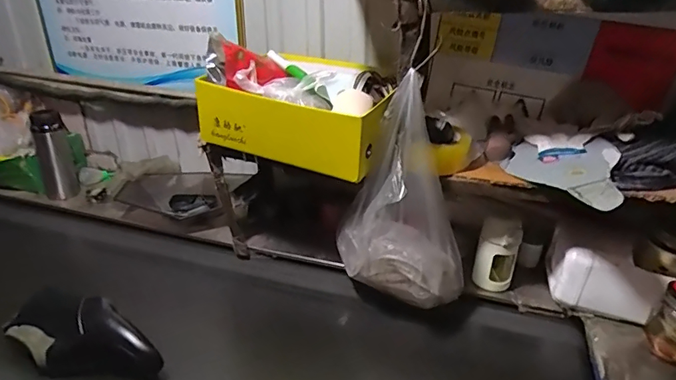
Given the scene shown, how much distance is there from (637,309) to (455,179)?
41.6cm

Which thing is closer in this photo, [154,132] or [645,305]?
[645,305]

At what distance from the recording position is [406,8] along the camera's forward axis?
27.92 inches

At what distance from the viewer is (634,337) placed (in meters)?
0.864

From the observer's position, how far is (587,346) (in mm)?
819

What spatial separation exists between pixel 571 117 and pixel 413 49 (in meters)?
0.403

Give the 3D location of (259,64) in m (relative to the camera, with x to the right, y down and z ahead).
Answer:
(-0.148, -0.238, 0.898)

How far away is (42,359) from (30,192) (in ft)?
2.154

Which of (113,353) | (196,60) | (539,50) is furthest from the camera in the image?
(196,60)

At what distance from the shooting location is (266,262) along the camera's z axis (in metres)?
1.046

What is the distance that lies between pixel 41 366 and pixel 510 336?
0.795 m

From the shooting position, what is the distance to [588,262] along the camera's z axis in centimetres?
85.0

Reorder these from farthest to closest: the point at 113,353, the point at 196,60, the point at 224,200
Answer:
the point at 196,60, the point at 224,200, the point at 113,353

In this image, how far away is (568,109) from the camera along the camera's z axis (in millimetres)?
935

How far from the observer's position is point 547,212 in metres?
1.014

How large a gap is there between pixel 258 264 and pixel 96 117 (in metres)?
0.693

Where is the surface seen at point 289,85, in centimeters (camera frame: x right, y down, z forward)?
(-9.0, -19.4, 87.3)

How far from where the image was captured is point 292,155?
2.699 ft

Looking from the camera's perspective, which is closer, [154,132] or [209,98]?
[209,98]

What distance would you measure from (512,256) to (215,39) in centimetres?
69.8

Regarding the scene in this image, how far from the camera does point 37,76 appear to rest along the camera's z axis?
4.185 feet

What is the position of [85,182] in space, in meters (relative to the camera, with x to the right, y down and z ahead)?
(-0.705, -0.021, 1.321)

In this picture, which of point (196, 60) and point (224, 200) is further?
point (196, 60)
